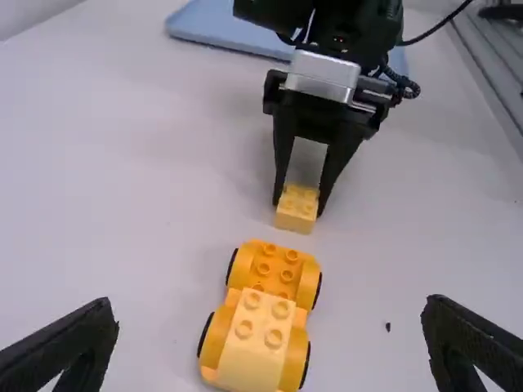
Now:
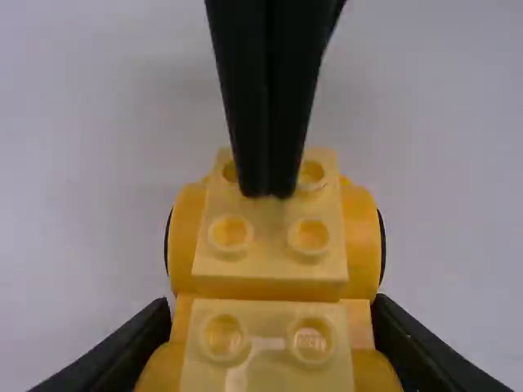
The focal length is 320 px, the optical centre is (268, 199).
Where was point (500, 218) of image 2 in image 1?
[382, 290]
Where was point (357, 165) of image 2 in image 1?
[318, 249]
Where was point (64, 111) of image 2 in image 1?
[168, 185]
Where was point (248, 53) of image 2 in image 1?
moved
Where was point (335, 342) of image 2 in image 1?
[289, 309]
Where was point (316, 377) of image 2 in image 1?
[280, 318]
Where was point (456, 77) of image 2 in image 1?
[383, 211]
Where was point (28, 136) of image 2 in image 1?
[148, 196]
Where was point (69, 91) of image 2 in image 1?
[171, 174]
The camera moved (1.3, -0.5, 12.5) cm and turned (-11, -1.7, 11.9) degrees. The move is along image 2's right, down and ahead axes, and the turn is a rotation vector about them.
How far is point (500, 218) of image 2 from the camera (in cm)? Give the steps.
Match in image 1: (382, 290)
Lens distortion: small
Without the rotation = (382, 290) rotated by (11, 1.7, -11.9) degrees = (399, 202)
Shift in x = 399 - 500 = -101 px
Pixels from centre = 399 - 268 = 131 px
Depth = (focal length * move right - pixels from centre * move ahead) / shift = (320 * 1.3 - 131 * 12.5) / (-101) = (416 - 1637.5) / (-101) = -1221.5 / (-101) = 12.1 cm
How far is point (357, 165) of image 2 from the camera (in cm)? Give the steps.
Match in image 1: (318, 249)
Lens distortion: small
Without the rotation = (318, 249) rotated by (11, 1.7, -11.9) degrees = (330, 175)
Shift in x = 330 - 357 = -27 px
Pixels from centre = 330 - 268 = 62 px
Depth = (focal length * move right - pixels from centre * move ahead) / shift = (320 * 1.3 - 62 * 12.5) / (-27) = (416 - 775) / (-27) = -359 / (-27) = 13.3 cm
